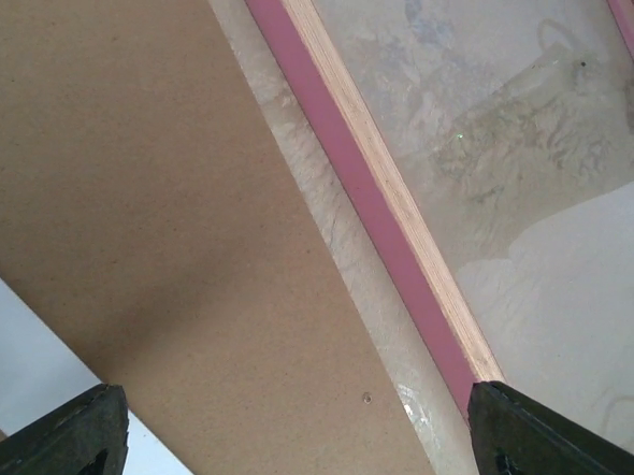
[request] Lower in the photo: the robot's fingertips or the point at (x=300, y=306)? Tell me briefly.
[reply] In the photo, the robot's fingertips appear lower than the point at (x=300, y=306).
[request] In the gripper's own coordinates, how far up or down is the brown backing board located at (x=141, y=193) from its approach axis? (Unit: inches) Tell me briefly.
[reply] Go 1.2 in up.
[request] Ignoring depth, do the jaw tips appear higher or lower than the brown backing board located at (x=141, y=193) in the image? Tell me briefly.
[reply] In the image, the jaw tips appear lower than the brown backing board located at (x=141, y=193).
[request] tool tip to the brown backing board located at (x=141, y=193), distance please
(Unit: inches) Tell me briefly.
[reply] I estimate 3.6 in.
